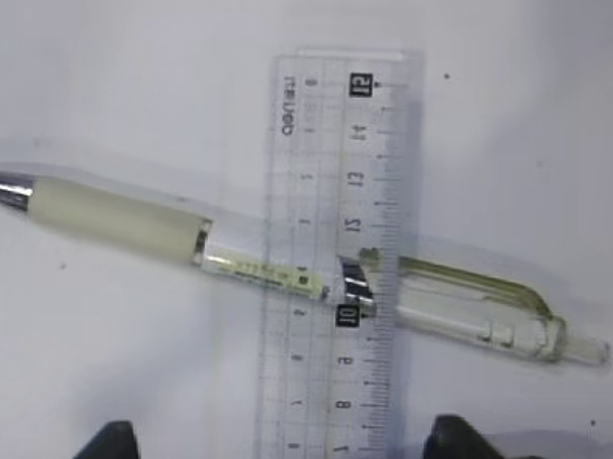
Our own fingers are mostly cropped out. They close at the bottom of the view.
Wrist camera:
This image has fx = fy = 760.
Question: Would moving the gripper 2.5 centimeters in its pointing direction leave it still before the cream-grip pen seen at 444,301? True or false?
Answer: True

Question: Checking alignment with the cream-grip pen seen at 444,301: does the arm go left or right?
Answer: Right

